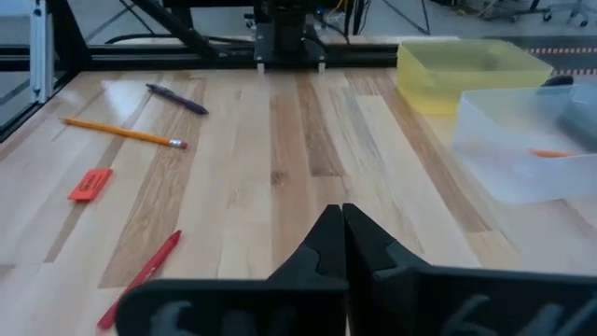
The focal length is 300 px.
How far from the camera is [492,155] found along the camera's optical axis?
30.7 cm

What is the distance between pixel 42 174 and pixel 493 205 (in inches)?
18.73

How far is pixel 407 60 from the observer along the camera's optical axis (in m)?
0.45

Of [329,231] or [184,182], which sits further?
[184,182]

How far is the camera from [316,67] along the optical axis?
0.54 m

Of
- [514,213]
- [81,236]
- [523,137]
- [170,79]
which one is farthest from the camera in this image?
[170,79]

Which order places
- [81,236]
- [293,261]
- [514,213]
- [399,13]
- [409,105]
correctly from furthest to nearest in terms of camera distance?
1. [399,13]
2. [409,105]
3. [514,213]
4. [81,236]
5. [293,261]

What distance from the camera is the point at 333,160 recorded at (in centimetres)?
35.5

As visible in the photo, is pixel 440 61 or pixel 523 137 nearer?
pixel 523 137

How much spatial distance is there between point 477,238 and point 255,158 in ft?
0.79

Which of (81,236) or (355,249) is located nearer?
(355,249)

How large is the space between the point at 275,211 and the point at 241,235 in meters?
0.04

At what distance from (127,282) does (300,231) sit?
14.5cm

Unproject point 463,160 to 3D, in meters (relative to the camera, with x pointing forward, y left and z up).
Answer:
(0.361, -0.192, 0.012)

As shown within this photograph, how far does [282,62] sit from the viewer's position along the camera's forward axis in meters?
0.52

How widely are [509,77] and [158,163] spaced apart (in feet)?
1.52

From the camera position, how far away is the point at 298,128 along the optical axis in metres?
0.40

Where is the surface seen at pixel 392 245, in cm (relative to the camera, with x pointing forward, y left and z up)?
(7.4, -2.2, -1.8)

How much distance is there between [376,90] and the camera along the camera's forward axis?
1.619 ft

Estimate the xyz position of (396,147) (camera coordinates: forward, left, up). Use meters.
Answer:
(0.376, -0.117, 0.027)

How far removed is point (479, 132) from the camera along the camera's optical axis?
325mm

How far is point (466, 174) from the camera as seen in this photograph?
0.34 meters

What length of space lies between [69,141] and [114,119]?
59 millimetres
